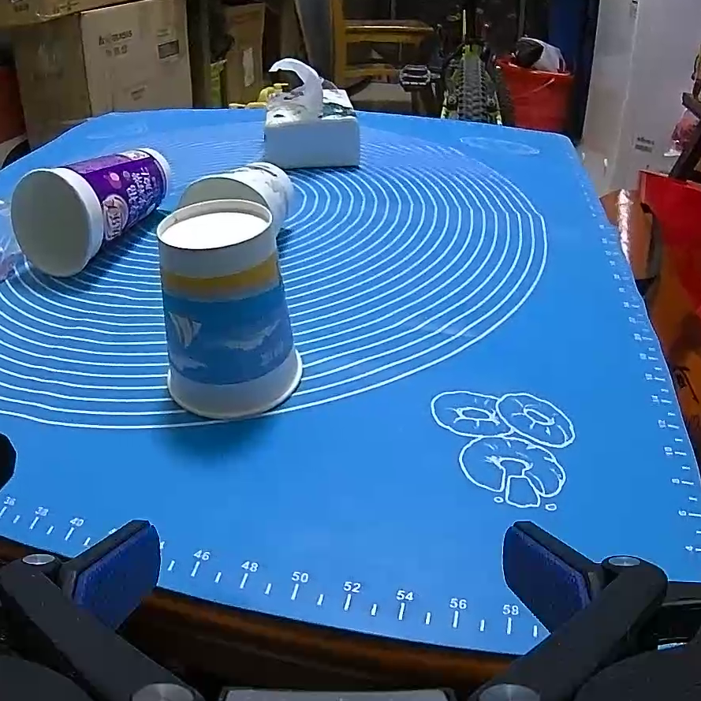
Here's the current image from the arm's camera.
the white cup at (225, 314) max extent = 0.10 m.
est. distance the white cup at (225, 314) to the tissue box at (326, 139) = 0.33 m.
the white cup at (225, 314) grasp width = 0.05 m.
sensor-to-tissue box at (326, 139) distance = 0.50 m.
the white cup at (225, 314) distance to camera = 0.24 m.
